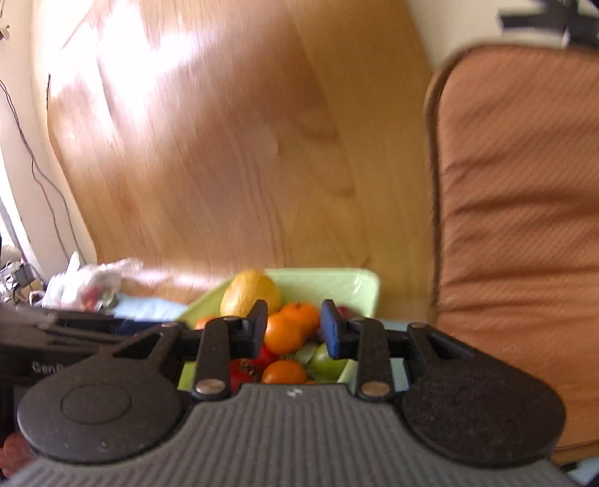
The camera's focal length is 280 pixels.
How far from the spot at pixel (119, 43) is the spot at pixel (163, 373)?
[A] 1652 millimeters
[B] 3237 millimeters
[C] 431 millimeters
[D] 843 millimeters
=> [C]
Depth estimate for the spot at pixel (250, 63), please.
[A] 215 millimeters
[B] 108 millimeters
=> [A]
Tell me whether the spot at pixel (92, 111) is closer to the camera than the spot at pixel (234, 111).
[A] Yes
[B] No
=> [B]
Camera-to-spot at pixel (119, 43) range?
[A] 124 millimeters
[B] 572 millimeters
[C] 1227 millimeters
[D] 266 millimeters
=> [D]
